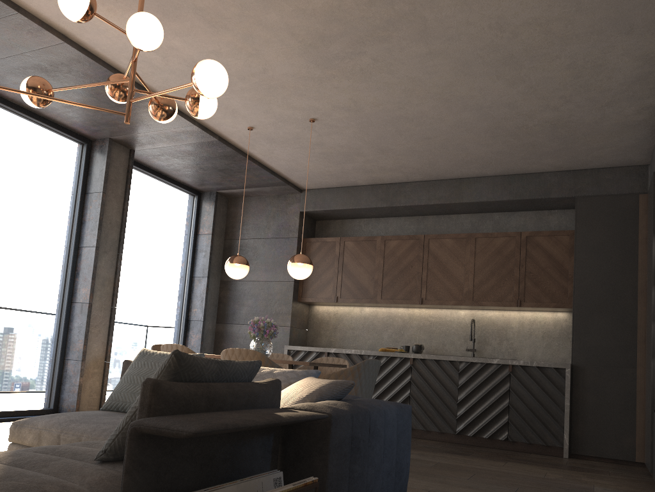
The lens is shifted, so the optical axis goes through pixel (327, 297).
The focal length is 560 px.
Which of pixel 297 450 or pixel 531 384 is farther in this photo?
pixel 531 384

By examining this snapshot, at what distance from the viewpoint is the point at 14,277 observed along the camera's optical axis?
18.0 ft

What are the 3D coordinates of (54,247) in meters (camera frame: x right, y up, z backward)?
(-2.84, 0.52, -5.86)

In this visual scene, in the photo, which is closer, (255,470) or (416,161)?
(255,470)

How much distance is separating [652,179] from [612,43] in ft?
6.23

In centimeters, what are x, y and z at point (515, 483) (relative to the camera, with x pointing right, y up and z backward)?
(139, -137, -417)

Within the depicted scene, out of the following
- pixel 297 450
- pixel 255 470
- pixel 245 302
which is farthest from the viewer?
pixel 245 302

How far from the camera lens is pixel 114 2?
3.78 meters

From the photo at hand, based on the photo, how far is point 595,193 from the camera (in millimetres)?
6030

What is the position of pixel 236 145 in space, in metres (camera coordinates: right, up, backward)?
(-1.00, 1.67, -6.20)

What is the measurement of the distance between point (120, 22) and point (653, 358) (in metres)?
5.10

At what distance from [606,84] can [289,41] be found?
8.03 ft

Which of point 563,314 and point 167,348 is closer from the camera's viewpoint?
point 167,348

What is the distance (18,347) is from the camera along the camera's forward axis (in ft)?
18.1

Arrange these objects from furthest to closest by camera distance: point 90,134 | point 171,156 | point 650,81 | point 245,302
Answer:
point 245,302
point 171,156
point 90,134
point 650,81

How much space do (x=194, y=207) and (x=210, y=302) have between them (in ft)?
4.40

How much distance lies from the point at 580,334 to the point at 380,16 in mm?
3859

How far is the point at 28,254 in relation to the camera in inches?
221

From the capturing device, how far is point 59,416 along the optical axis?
3.14 m

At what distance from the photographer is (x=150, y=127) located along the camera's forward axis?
18.9ft

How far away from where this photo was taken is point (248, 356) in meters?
4.34

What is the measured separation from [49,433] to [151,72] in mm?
3112

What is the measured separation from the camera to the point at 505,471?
4634mm
